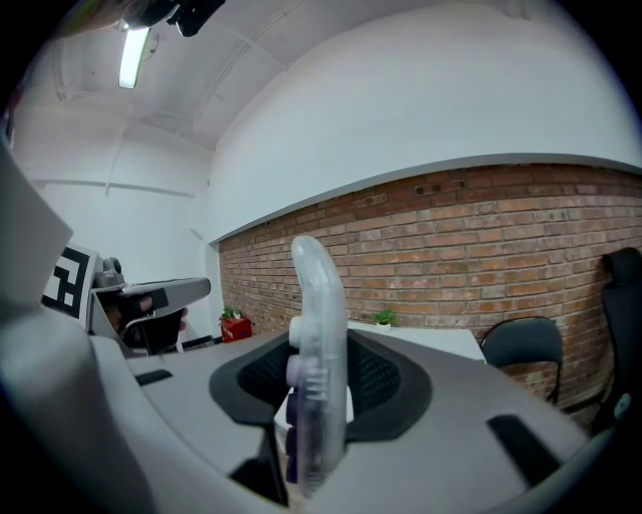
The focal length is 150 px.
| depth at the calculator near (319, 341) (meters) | 0.09 |
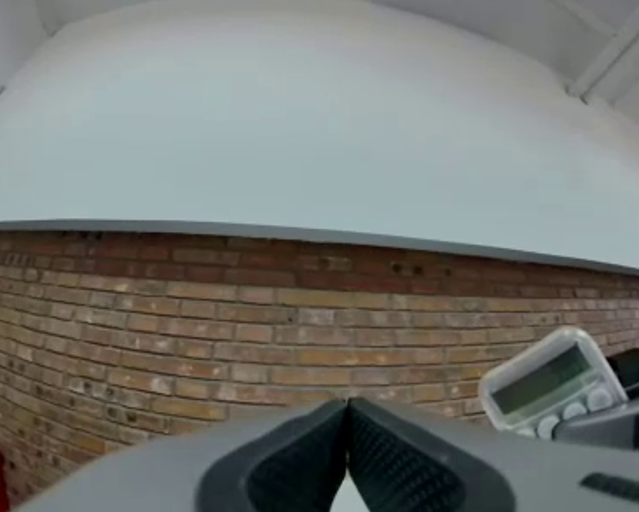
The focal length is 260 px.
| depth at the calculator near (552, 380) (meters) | 0.13 |
